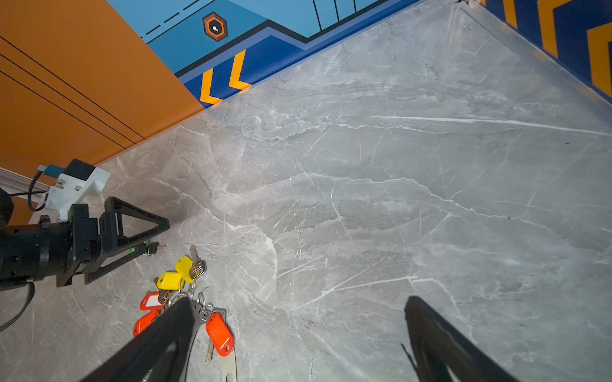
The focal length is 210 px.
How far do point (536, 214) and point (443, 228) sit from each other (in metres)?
0.078

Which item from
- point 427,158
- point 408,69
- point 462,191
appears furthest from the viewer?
point 408,69

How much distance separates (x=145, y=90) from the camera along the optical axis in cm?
48.6

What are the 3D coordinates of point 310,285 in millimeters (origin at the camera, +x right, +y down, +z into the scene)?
(13, 110, 250)

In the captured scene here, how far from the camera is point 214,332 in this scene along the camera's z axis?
0.261 meters

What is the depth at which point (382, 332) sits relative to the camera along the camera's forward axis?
0.207 m

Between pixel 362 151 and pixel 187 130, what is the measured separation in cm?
40.4

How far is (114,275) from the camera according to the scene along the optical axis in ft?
1.236

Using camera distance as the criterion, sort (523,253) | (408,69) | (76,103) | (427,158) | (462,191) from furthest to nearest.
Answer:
(76,103) → (408,69) → (427,158) → (462,191) → (523,253)

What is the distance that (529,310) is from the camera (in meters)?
0.178

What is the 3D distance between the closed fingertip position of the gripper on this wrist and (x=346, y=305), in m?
0.159

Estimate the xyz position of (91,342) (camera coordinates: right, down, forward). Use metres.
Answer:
(-0.318, 0.229, 0.330)

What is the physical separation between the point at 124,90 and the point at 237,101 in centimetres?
25.8

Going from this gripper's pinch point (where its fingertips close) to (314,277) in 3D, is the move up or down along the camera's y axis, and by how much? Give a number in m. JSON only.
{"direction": "down", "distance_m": 0.052}

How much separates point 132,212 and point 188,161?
178 mm

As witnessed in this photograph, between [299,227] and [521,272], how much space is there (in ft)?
0.719

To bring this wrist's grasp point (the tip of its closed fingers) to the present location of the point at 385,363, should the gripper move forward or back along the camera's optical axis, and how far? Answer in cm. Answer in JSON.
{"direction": "forward", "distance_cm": 10.2}

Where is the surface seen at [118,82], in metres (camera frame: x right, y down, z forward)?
(-0.390, -0.207, 0.465)

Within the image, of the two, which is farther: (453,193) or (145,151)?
(145,151)

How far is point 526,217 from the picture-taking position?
0.671ft

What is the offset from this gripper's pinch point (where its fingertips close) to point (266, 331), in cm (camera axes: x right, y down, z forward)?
(-3.5, 10.7, 15.1)

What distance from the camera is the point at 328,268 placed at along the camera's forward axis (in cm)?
25.0

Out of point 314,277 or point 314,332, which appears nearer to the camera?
point 314,332

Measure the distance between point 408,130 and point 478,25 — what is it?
0.654 feet

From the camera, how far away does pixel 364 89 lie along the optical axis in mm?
351

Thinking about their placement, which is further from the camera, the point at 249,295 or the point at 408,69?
the point at 408,69

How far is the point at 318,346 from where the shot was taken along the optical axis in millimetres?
221
